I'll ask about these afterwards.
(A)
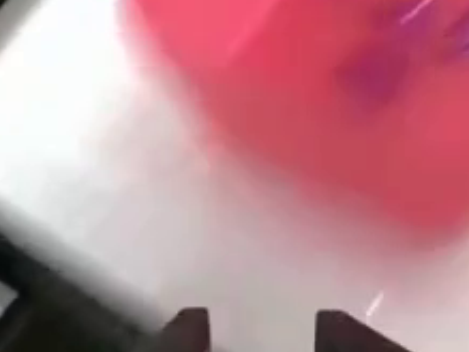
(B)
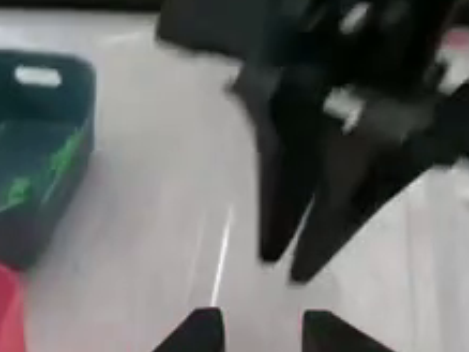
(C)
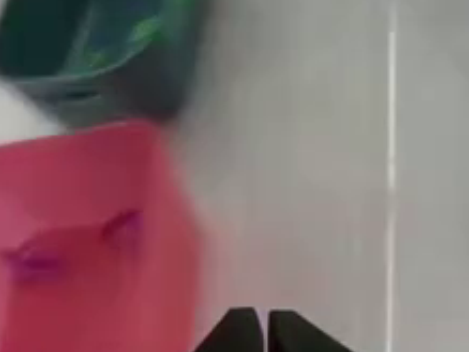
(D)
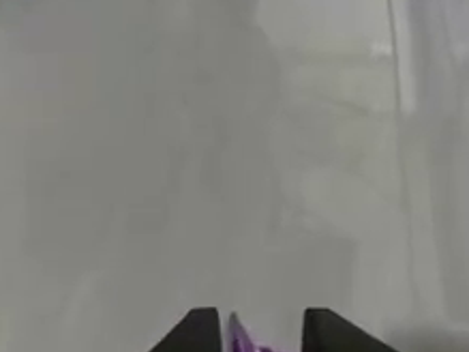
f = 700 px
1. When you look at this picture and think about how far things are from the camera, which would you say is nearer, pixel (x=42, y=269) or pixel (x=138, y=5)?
pixel (x=42, y=269)
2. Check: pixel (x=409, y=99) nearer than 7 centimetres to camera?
no
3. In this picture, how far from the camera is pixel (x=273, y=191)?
14.0 centimetres
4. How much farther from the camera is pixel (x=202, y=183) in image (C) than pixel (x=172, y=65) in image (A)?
13.9 centimetres
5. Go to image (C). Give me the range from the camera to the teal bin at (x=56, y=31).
41.8 centimetres
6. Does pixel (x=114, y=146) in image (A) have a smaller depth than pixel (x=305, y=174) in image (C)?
yes
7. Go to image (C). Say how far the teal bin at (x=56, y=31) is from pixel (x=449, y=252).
26.1 centimetres
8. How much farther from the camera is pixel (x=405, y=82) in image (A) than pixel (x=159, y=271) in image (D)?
12.5 centimetres
